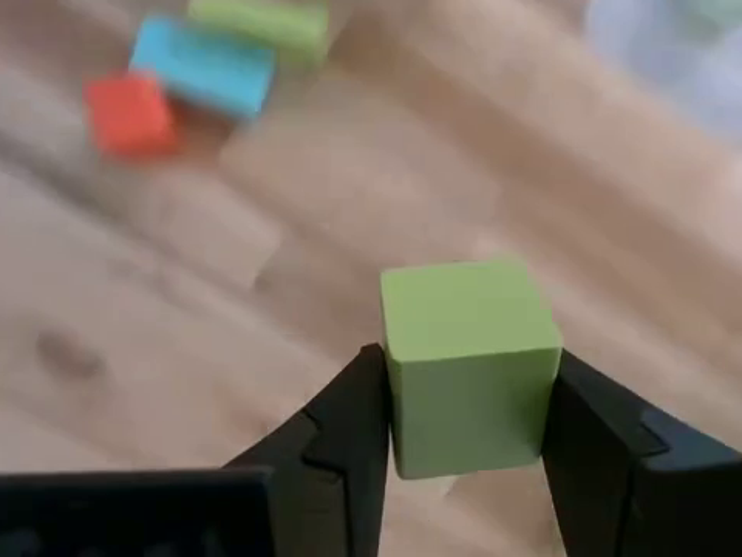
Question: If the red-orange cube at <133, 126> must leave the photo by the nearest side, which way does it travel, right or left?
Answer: Left

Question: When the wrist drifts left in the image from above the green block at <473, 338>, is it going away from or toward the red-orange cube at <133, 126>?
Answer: Toward

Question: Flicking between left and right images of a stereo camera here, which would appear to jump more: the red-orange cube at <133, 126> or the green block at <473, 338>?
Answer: The green block

